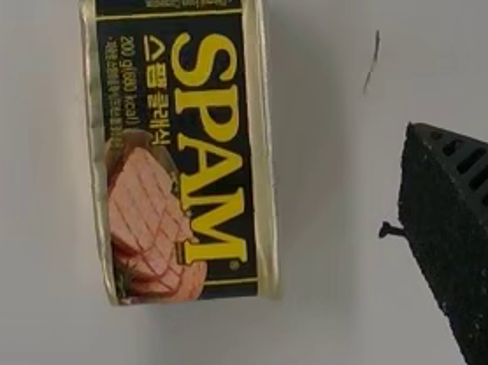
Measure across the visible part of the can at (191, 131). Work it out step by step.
Actual size ≈ 5.0 cm
Opposite edges: (87, 137), (270, 127)
Size in pixels = √((270 - 87)² + (137 - 127)²) = 183 px
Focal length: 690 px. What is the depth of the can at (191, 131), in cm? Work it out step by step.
Depth = focal length × actual size / size in pixels = 690 × 5.0 / 183 = 18.9 cm
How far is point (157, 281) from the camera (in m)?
0.193
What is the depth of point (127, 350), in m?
0.242
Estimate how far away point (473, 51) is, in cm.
24.9
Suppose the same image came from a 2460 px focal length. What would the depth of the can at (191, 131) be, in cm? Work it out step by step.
Depth = focal length × actual size / size in pixels = 2460 × 5.0 / 183 = 67.2 cm
